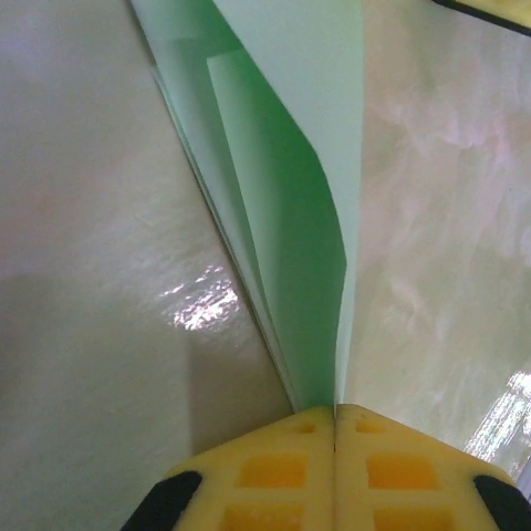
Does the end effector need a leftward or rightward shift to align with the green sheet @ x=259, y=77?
Left.
